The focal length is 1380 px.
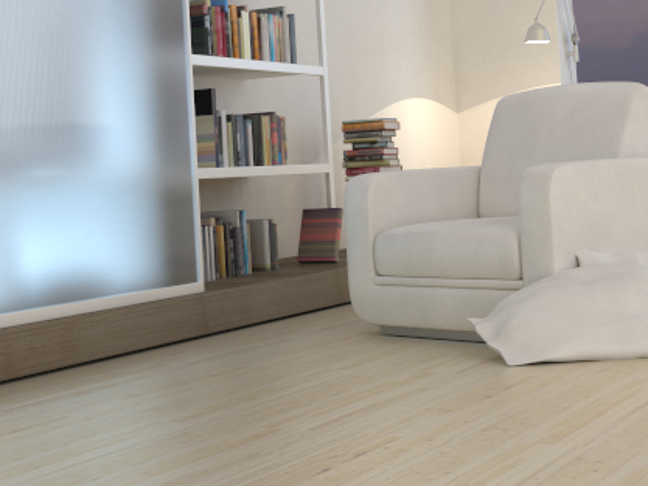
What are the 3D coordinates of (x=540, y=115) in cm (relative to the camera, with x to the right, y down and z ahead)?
(78, -47, 514)

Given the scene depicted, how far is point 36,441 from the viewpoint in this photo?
313 centimetres

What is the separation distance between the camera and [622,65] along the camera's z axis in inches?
627

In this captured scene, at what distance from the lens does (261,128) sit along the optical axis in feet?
20.2

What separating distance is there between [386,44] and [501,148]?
3.24 metres

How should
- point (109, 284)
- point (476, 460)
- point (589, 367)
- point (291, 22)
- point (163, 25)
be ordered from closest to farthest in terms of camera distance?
point (476, 460), point (589, 367), point (109, 284), point (163, 25), point (291, 22)

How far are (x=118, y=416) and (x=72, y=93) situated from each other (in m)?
1.40

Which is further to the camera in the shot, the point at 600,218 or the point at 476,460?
the point at 600,218

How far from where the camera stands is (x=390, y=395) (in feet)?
11.9

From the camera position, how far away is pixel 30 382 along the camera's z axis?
4093mm

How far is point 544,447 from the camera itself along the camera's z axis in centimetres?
288

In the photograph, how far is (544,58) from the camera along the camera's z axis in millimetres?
9031

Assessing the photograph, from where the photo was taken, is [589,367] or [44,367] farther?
[44,367]

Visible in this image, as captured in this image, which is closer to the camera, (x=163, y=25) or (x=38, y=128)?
(x=38, y=128)

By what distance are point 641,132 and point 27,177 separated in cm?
213

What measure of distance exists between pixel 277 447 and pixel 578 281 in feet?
5.26

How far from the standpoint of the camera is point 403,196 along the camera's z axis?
16.5 feet

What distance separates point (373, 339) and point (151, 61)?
1250 mm

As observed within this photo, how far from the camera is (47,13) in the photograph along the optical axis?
4329 millimetres

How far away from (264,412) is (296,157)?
12.9 ft

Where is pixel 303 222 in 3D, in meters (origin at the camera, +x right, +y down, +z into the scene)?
(-0.10, -0.10, 6.60)

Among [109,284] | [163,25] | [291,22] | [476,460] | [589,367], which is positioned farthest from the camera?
[291,22]

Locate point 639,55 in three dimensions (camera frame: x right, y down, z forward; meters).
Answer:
(3.55, -2.14, 15.99)
